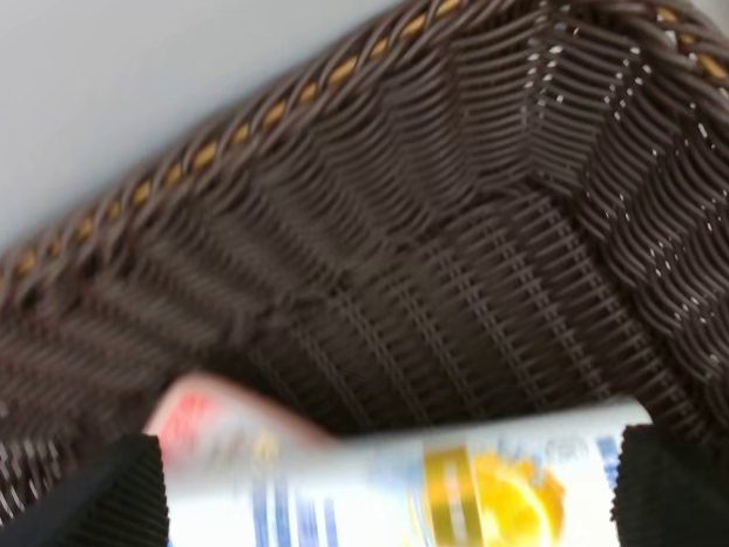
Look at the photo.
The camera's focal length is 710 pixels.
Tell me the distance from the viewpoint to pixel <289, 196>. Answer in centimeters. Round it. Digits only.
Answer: 29
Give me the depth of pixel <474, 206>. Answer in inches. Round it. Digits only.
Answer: 12
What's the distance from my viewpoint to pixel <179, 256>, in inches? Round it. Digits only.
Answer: 11
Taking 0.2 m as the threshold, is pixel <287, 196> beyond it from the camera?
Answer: yes
